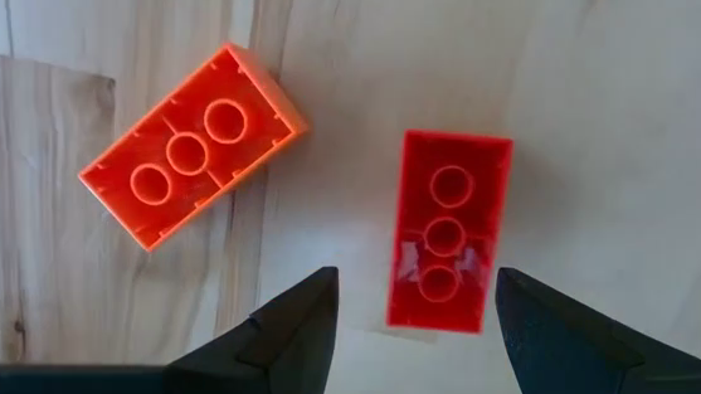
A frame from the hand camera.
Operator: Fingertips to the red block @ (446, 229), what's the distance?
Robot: Something like 2.4 cm.
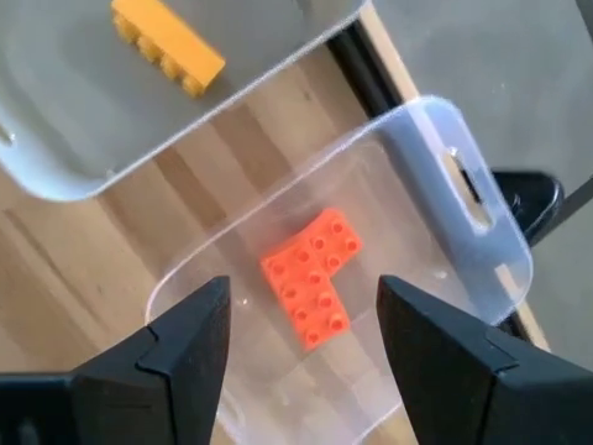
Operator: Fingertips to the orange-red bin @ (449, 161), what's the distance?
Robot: Something like 17.1 cm.
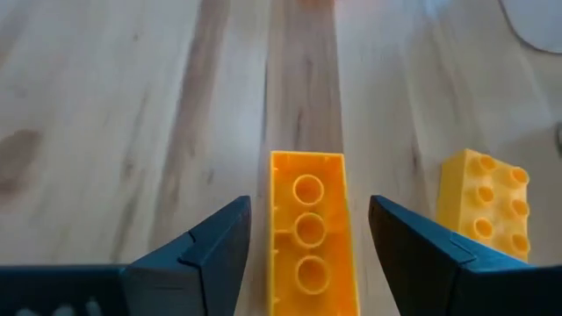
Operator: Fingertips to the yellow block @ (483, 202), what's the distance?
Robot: Something like 7.7 cm.
